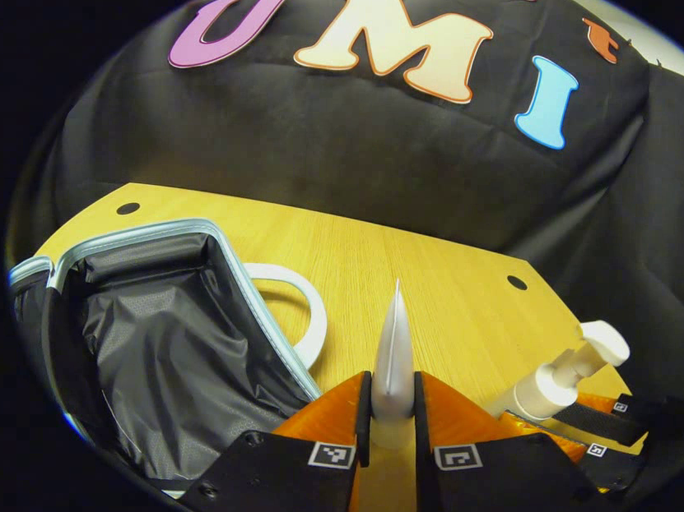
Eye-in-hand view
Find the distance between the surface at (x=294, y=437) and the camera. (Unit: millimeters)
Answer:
72
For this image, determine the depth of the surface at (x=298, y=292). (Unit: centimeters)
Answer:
32.6
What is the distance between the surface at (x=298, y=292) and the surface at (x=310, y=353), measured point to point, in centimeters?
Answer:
12.7
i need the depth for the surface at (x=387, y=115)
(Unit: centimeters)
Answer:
42.1
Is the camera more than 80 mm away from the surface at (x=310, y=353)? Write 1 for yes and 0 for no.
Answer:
1
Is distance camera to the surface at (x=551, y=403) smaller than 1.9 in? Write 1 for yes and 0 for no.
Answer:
0
